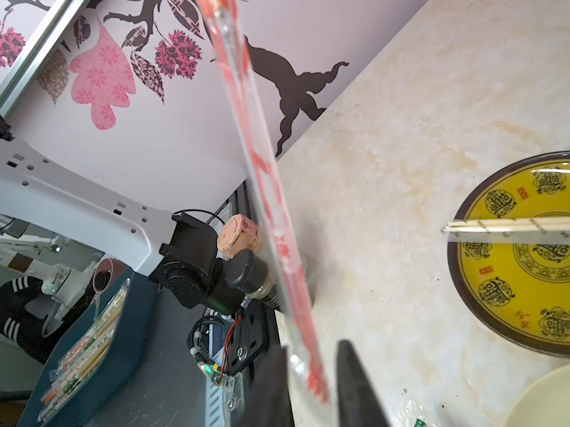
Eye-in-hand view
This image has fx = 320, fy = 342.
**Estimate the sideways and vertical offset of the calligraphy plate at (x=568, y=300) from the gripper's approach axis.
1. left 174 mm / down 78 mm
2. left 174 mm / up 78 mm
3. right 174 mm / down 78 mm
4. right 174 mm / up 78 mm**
3

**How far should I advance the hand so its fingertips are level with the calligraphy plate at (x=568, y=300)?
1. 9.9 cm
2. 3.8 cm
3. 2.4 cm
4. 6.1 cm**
1

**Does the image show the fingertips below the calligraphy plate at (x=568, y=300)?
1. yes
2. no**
1

